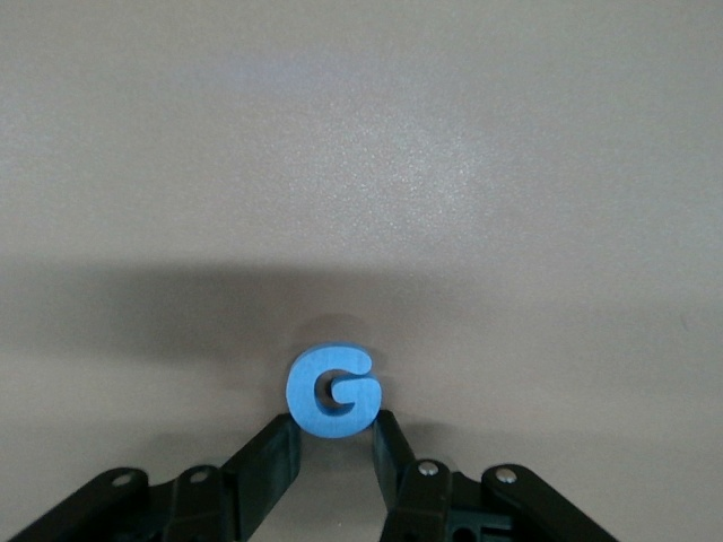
Looking at this photo, what's the depth of the spot at (327, 293)?
[A] 8.0 centimetres
[B] 26.8 centimetres
[C] 14.7 centimetres
-> C
Looking at this photo, what's the depth of the spot at (87, 303)?
[A] 21.2 centimetres
[B] 14.1 centimetres
-> B
What's the distance from my viewpoint to the spot at (212, 60)?
[A] 13.8 centimetres
[B] 25.4 centimetres
[C] 7.5 centimetres
-> A
Find the distance between the spot at (562, 331) and the camera.
[A] 15.5 centimetres
[B] 31.1 centimetres
[C] 62.5 centimetres
-> A
So is the spot at (80, 172) further from the camera than 10 centimetres, would you say?
[A] No
[B] Yes
-> B
From the camera, how far is the spot at (617, 66)?
[A] 5.3 centimetres
[B] 8.9 centimetres
[C] 14.8 centimetres
-> C
Give me the direct distance from the spot at (562, 331) to the spot at (617, 66).
[A] 31.6 centimetres
[B] 9.3 centimetres
[C] 17.2 centimetres
[D] 5.1 centimetres
-> B
